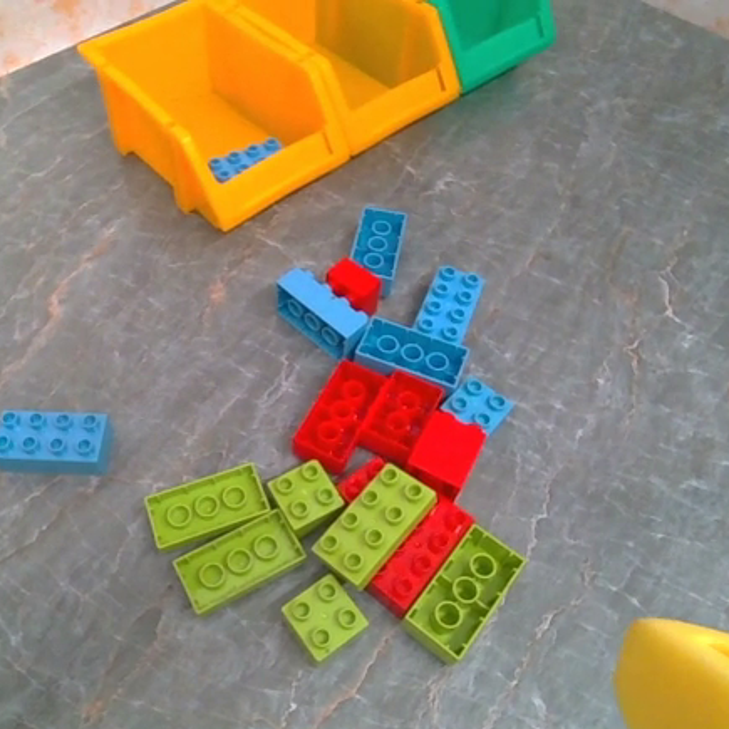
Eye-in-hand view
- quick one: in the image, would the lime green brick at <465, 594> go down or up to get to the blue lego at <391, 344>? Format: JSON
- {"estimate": "up"}
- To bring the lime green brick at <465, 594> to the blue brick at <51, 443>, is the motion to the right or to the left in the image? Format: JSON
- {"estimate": "left"}
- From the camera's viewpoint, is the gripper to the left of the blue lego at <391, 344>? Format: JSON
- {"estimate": true}
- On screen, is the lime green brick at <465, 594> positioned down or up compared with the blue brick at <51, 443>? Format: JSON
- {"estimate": "down"}
